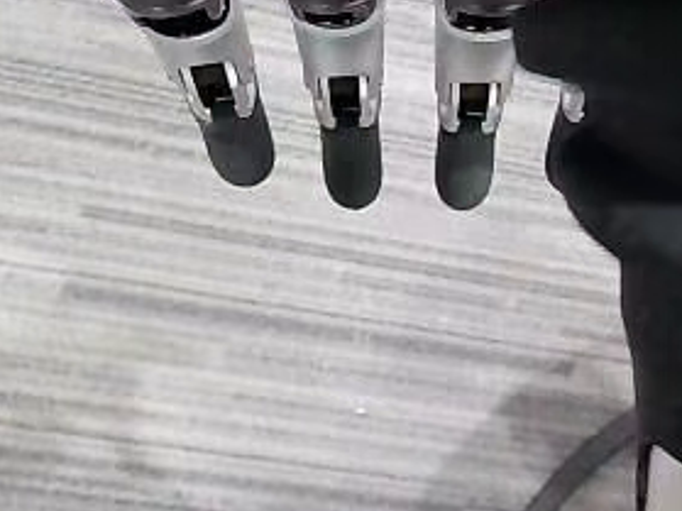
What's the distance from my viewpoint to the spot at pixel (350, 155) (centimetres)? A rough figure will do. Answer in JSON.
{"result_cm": 20}
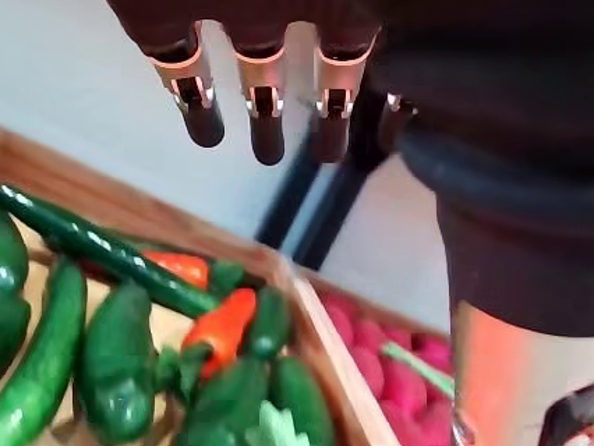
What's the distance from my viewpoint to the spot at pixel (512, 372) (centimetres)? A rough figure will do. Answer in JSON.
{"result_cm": 8}
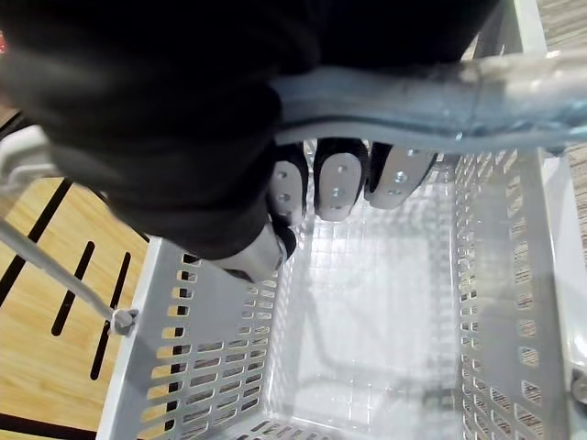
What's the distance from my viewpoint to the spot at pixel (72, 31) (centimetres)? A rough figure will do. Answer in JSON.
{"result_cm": 4}
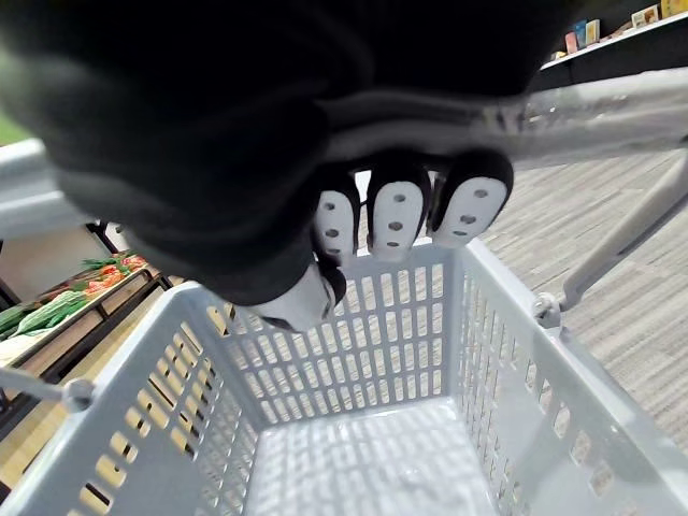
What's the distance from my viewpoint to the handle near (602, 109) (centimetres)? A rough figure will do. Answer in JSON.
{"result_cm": 6}
